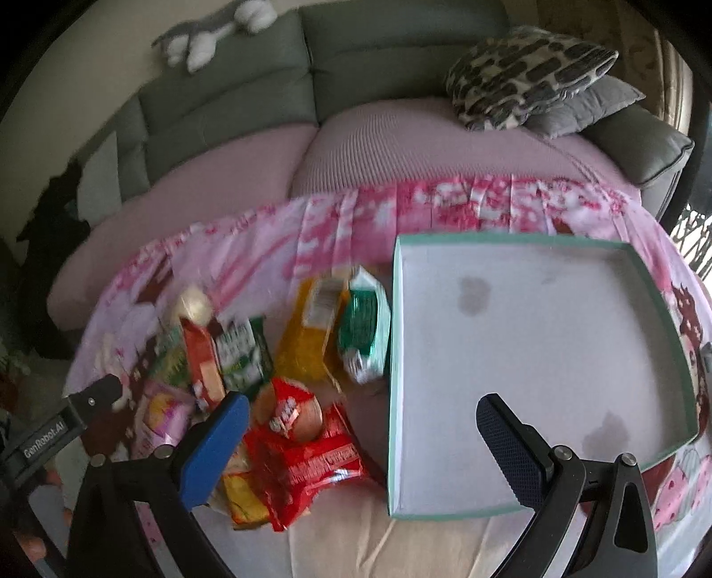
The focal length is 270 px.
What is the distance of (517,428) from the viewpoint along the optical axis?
74mm

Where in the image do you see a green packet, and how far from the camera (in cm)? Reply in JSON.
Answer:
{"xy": [365, 334], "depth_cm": 17.3}

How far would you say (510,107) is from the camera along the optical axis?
36.0 centimetres

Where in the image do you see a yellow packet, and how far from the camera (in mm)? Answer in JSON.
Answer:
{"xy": [307, 337], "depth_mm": 192}

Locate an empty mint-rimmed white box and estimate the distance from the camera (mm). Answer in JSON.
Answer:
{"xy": [534, 347], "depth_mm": 193}

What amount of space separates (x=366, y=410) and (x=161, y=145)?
49.26 inches

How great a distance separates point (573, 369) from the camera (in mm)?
173

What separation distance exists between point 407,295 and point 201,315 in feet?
0.710

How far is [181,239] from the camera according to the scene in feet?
1.286

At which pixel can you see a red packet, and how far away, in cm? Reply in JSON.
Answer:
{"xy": [307, 458], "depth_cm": 13.9}

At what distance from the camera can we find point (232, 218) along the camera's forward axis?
389 mm

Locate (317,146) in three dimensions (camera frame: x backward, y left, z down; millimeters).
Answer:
(-538, 99, -385)

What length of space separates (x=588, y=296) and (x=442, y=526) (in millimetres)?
245

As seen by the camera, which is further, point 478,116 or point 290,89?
point 290,89

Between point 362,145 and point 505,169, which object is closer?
point 505,169

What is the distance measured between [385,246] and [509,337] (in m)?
0.155

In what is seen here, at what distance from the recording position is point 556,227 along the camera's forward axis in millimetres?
264

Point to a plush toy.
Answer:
(213, 31)

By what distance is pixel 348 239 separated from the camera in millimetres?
301

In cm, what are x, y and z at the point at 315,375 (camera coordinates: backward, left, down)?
(-18.8, 3.2, 4.3)

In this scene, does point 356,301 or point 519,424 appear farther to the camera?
point 356,301

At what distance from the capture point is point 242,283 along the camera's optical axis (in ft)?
0.976
